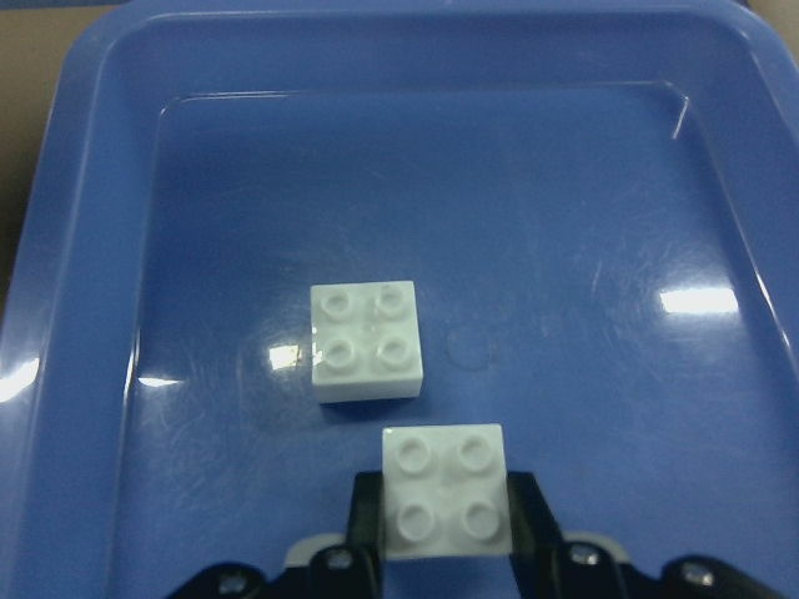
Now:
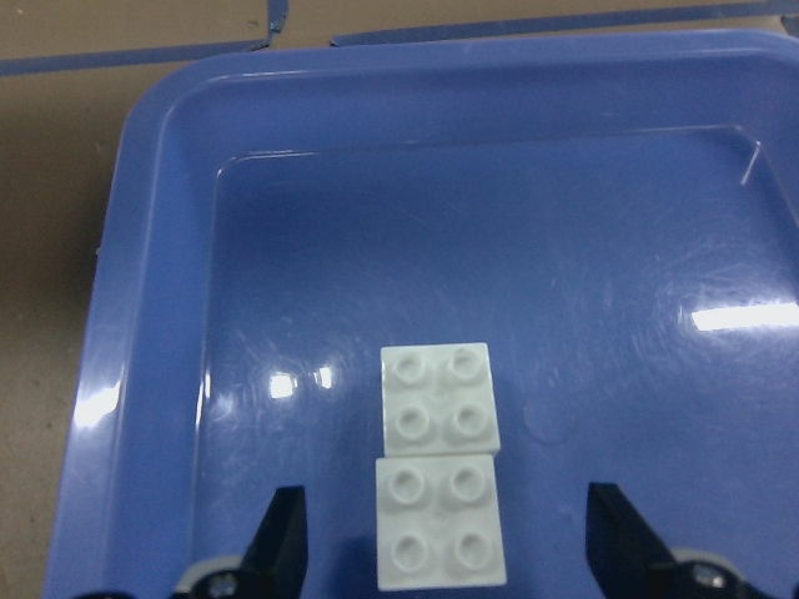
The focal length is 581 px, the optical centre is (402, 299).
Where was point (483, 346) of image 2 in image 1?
[410, 283]
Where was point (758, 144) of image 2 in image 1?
[686, 99]
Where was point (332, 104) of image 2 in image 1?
[275, 47]
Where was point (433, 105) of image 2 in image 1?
[376, 52]
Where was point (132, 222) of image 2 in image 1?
[69, 158]
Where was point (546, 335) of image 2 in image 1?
[475, 277]
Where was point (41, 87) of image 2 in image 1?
out of view
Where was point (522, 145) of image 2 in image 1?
[463, 95]
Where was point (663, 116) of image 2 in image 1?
[600, 71]
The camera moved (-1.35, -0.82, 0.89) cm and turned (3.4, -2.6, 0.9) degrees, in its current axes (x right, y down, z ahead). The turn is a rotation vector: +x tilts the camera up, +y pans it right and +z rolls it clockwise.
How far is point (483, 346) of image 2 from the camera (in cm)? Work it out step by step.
In image 1: (410, 283)
Lens distortion: small
With the camera's turn undone = (410, 283) rotated by (-3.4, 2.6, -0.9) degrees = (436, 317)
Disparity in x = 436 − 483 = -47 px
Pixels from centre = 436 − 402 = 34 px
Depth = (focal length × move right − pixels from centre × move ahead) ÷ disparity = (581 × (-1.35) − 34 × 0.89) ÷ (-47) = (-784.35 − 30.26) ÷ (-47) = -814.61 ÷ (-47) = 17.3 cm
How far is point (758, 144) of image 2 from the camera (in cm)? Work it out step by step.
In image 1: (686, 99)
Lens distortion: small
With the camera's turn undone = (686, 99) rotated by (-3.4, 2.6, -0.9) degrees = (711, 128)
Disparity in x = 711 − 758 = -47 px
Pixels from centre = 711 − 402 = 309 px
Depth = (focal length × move right − pixels from centre × move ahead) ÷ disparity = (581 × (-1.35) − 309 × 0.89) ÷ (-47) = (-784.35 − 275.01) ÷ (-47) = -1059.36 ÷ (-47) = 22.5 cm
